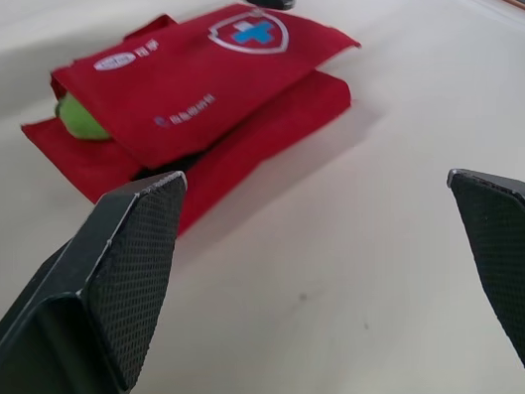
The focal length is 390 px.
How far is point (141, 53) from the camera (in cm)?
28.3
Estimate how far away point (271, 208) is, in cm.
25.9
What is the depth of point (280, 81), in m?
0.263
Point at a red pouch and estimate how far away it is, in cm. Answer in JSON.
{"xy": [168, 90], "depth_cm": 25.6}
